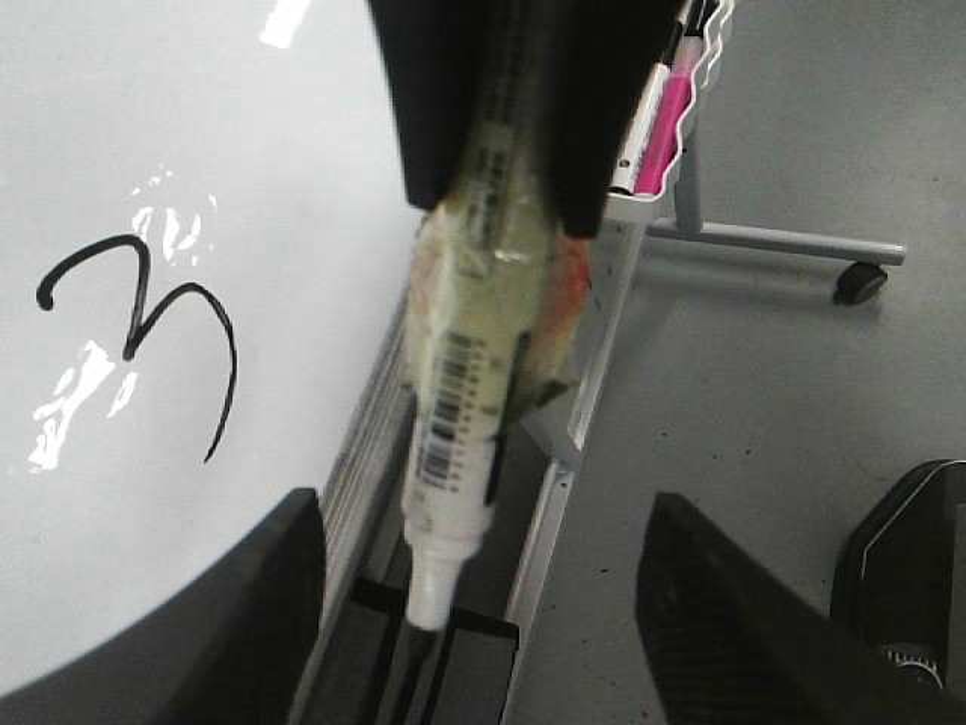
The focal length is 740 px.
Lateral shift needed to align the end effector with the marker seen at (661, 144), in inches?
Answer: 5 inches right
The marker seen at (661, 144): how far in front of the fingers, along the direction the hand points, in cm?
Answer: 38 centimeters
